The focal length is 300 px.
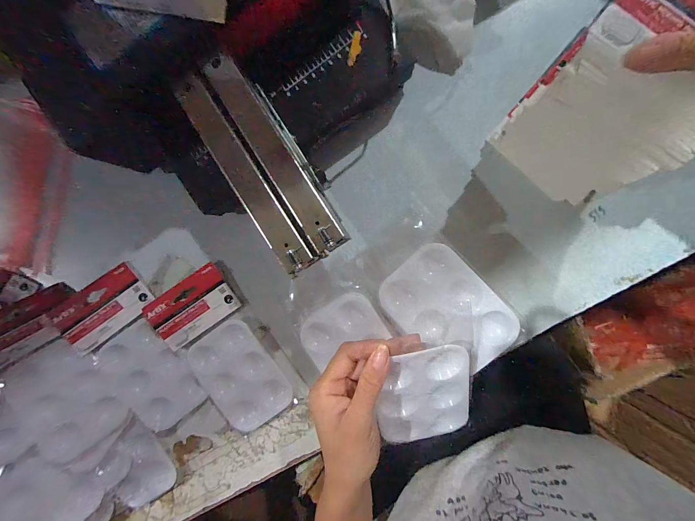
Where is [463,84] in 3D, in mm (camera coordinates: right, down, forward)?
(125, -189, 318)

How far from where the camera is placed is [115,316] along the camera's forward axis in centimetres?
35.5

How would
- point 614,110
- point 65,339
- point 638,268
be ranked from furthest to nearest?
point 65,339, point 638,268, point 614,110

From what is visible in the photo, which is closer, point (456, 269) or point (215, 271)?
point (456, 269)

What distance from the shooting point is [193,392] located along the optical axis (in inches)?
14.00

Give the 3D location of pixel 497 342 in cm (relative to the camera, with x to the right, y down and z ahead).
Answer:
(14.3, 7.8, 28.1)

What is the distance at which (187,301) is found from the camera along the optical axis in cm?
35.7

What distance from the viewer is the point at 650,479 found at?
206 millimetres

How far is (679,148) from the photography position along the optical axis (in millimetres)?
202

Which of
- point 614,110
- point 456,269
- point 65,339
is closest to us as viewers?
point 614,110

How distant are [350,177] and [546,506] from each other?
1.062 feet

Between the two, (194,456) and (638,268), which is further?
(194,456)

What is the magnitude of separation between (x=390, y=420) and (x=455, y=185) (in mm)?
250

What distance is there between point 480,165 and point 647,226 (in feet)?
0.611

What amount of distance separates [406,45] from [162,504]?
0.615 meters

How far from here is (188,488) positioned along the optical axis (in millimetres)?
376

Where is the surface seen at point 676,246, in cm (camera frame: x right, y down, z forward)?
(34.6, -1.5, 31.2)

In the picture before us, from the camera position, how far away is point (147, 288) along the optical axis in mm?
360

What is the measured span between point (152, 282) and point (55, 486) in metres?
0.239

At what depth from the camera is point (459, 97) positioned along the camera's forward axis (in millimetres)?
320

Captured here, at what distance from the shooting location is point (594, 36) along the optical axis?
18.9cm

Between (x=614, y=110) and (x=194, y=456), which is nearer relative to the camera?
(x=614, y=110)

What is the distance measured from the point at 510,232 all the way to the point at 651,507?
0.769 ft
